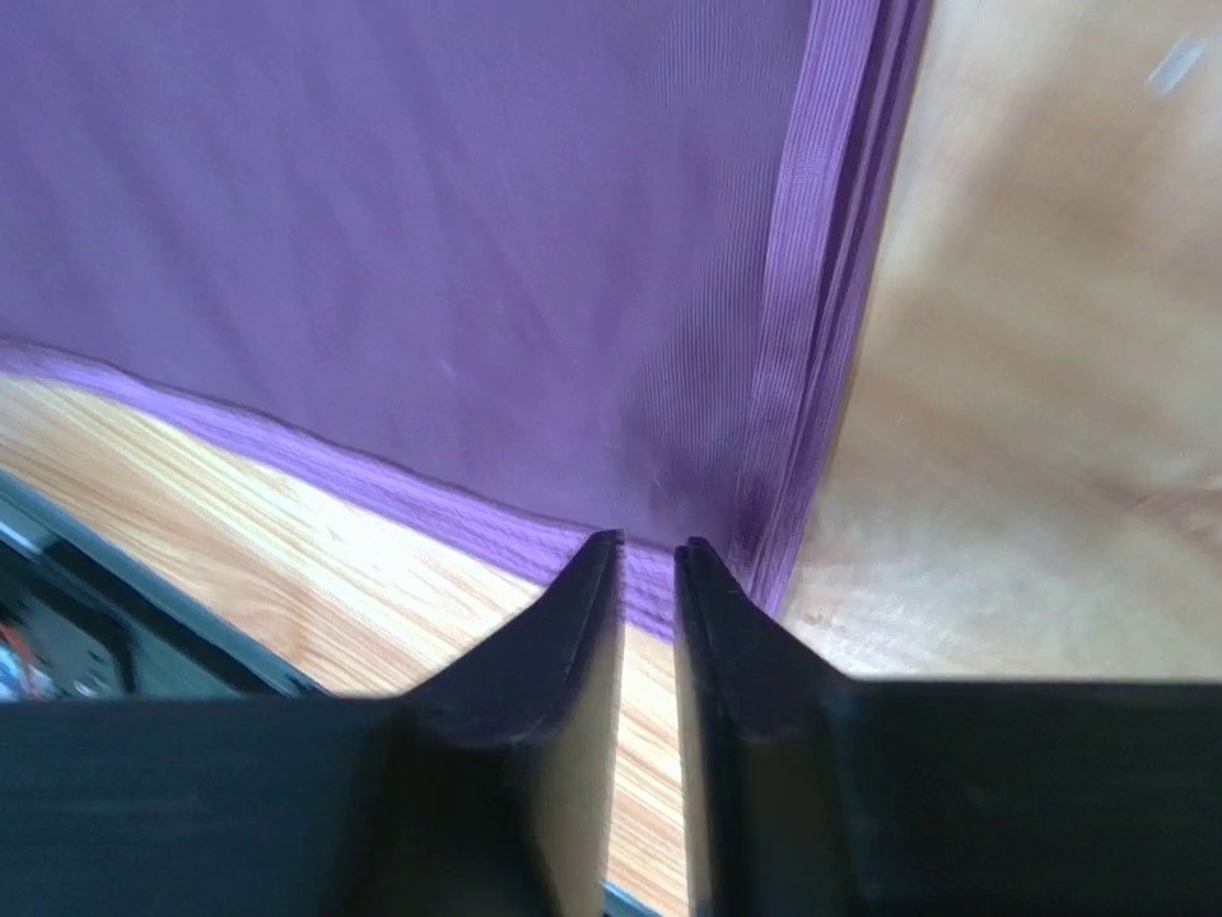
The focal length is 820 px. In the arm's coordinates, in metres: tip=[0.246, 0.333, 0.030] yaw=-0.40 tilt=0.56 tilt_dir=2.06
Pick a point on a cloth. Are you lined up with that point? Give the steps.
Cloth: at (447, 240)
Spot straight below the gripper: (681, 505)
Offset right in the picture: about -0.047 m
Offset up in the picture: about 0.047 m
Picture right, in the arm's axes = (cos(yaw), sin(yaw)) = (cos(-0.40), sin(-0.40)) = (0.921, -0.389)
Picture up, in the arm's axes = (-sin(yaw), cos(yaw)) = (0.389, 0.921)
Move = offset right * picture right + offset up * picture up = -0.047 * (0.921, -0.389) + 0.047 * (0.389, 0.921) = (-0.025, 0.062) m
New position = tip + move = (0.246, 0.333) + (-0.025, 0.062) = (0.221, 0.395) m
Length of the move = sqrt((-0.025)^2 + 0.062^2) = 0.067 m
Lined up (within 0.02 m)? 0.067 >= 0.02, so no
